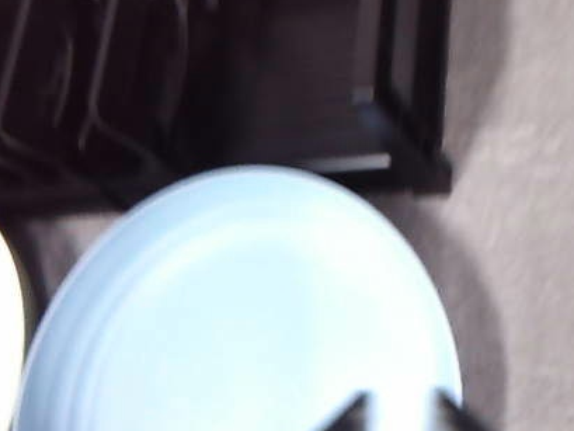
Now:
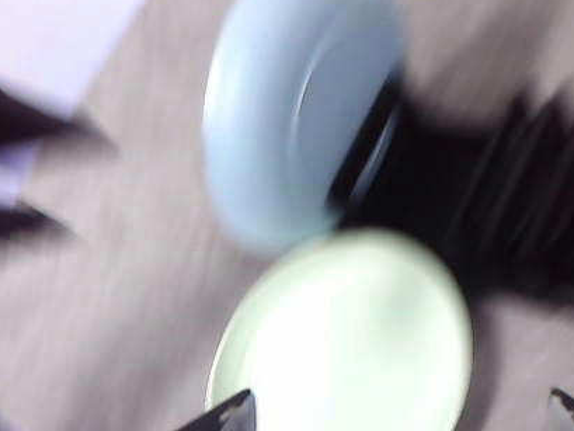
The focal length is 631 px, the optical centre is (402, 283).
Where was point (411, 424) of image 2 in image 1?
[9, 403]
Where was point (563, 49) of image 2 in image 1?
out of view
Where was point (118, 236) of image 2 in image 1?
out of view
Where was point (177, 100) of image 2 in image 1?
out of view
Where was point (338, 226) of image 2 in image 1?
out of view
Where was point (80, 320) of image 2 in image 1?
out of view
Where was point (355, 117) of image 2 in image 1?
out of view
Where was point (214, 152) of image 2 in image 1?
out of view
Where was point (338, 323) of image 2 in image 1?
out of view
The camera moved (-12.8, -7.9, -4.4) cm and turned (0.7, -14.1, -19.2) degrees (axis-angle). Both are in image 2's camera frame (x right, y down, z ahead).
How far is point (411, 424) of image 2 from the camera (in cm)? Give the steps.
Same point in image 1: (9, 403)
Lens distortion: small
Corrected for the turn = (9, 403) rotated by (-0.7, 14.1, 19.2) degrees = (181, 300)
Parallax in x = 181 - 411 = -230 px
Pixels from centre = 181 - 402 = -221 px
Depth = (focal length * move right - pixels from centre * move ahead) / parallax = (631 * (-12.8) - (-221) * (-4.4)) / (-230) = (-8076.8 - 972.4) / (-230) = -9049.2 / (-230) = 39.3 cm
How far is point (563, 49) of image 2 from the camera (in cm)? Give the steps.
Same point in image 1: out of view, so can't triangulate
Estimated depth ~ 45.8 cm
